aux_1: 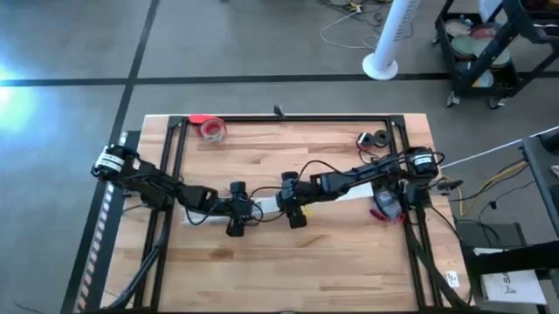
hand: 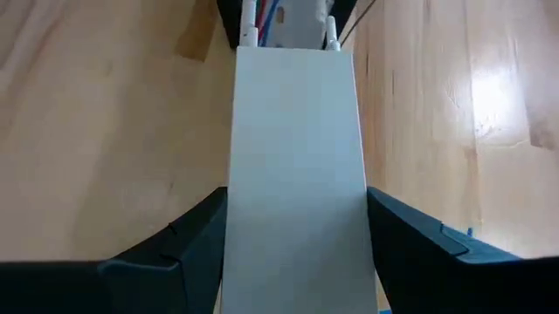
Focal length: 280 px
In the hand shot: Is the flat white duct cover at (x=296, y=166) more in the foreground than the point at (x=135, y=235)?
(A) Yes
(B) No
A
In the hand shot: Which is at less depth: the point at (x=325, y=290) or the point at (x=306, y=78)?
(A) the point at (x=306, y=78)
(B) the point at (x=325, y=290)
B
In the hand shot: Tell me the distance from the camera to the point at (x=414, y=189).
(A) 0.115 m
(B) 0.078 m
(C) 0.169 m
C
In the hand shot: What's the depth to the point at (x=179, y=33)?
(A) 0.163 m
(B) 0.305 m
A
